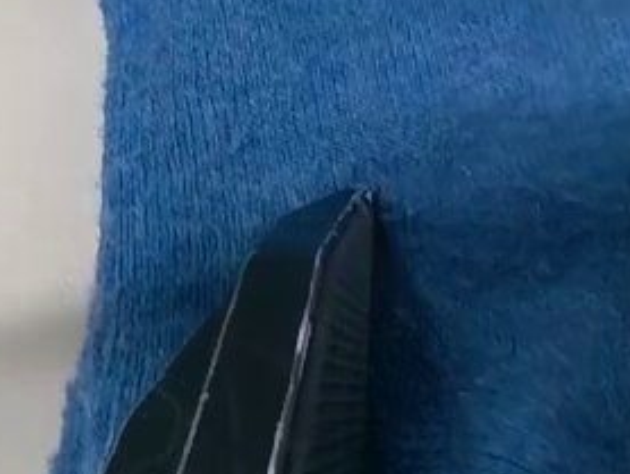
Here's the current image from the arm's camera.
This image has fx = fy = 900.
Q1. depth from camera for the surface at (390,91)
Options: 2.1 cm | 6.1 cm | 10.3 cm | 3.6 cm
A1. 10.3 cm

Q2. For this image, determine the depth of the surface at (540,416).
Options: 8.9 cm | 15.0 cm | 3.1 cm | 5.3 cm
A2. 8.9 cm

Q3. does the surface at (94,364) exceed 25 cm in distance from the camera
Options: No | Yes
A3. No

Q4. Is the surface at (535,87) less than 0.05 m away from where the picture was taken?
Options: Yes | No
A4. No

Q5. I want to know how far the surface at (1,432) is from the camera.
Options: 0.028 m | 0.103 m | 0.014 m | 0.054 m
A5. 0.103 m

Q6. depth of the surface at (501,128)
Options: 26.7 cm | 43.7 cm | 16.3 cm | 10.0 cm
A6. 10.0 cm

